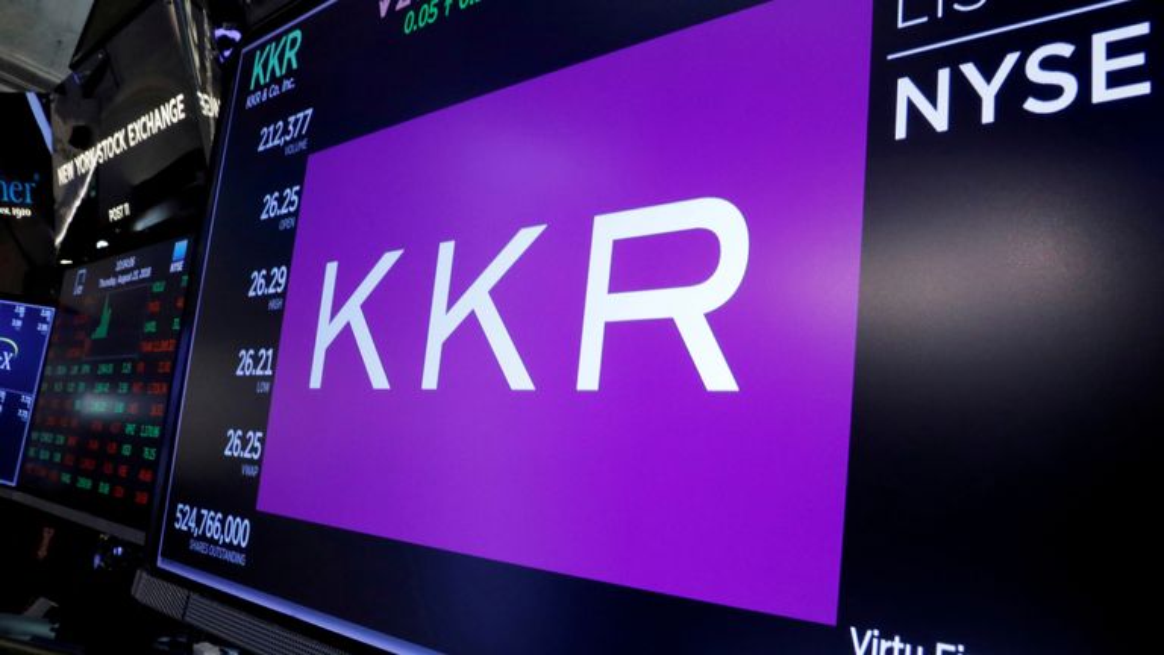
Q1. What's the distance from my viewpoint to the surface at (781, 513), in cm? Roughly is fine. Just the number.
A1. 67

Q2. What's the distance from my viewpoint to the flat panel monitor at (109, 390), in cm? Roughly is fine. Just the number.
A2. 142

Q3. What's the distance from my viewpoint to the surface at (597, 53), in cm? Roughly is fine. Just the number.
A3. 82

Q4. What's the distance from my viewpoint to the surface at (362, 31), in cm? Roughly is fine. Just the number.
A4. 101

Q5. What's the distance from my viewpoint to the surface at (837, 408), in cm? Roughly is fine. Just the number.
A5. 66

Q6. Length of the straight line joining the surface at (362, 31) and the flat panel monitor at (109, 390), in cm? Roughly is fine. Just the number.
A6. 68

